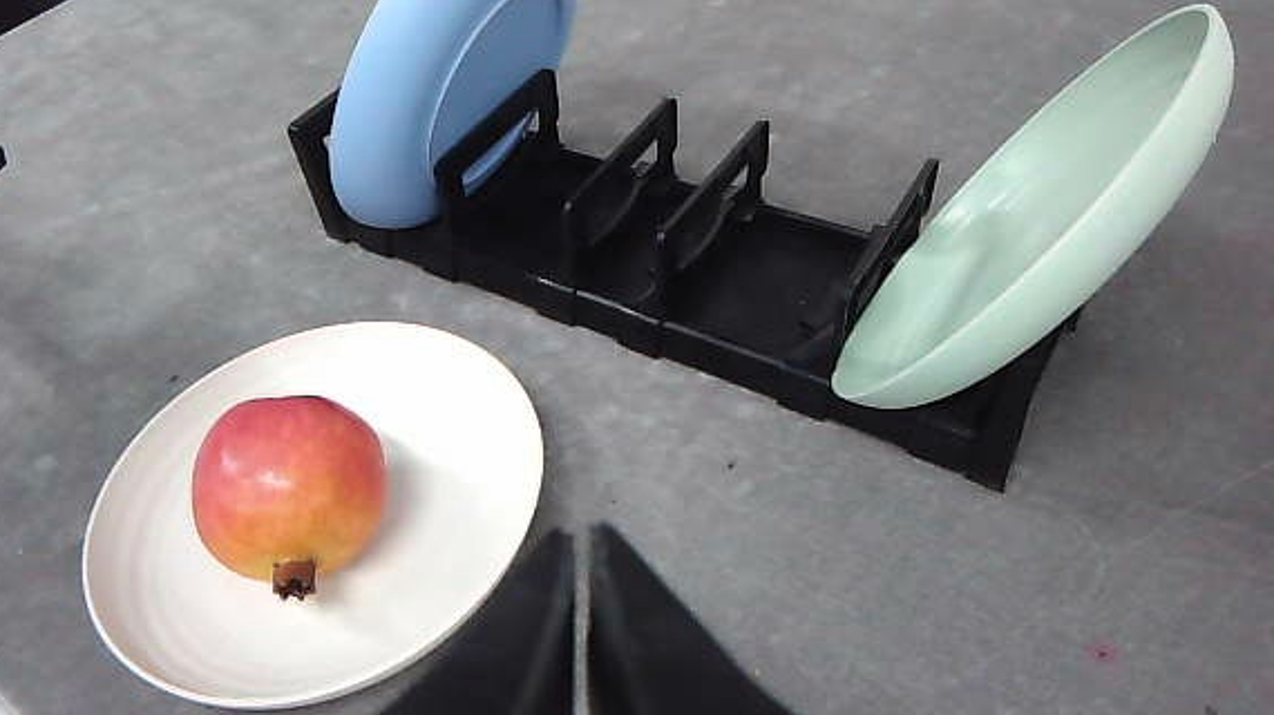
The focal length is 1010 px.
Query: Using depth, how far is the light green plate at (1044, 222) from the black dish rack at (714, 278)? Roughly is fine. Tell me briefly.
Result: roughly 6 inches
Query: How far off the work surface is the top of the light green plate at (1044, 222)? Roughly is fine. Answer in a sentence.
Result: Its top is 7 inches up.
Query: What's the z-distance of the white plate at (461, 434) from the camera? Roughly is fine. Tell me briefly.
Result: Roughly 19 inches.
